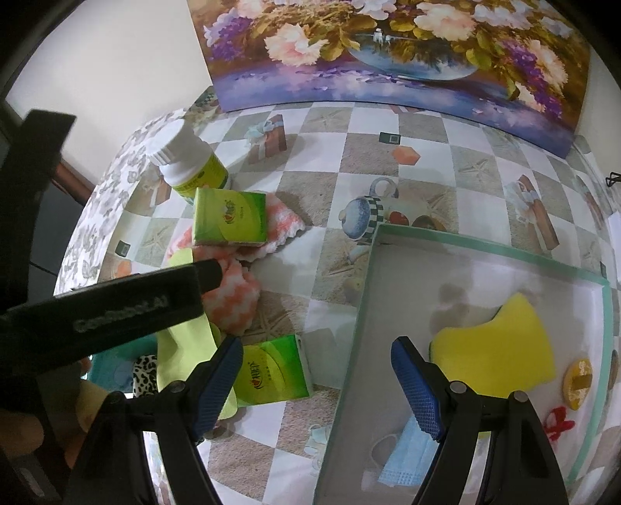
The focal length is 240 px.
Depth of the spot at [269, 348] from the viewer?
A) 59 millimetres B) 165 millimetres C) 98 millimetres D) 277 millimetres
B
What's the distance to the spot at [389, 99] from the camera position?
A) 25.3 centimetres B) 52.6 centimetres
A
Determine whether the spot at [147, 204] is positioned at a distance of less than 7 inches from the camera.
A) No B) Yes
A
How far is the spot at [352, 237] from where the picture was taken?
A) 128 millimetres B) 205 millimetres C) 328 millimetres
B
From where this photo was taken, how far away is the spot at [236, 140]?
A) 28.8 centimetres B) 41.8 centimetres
A
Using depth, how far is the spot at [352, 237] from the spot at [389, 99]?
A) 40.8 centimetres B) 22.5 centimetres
B
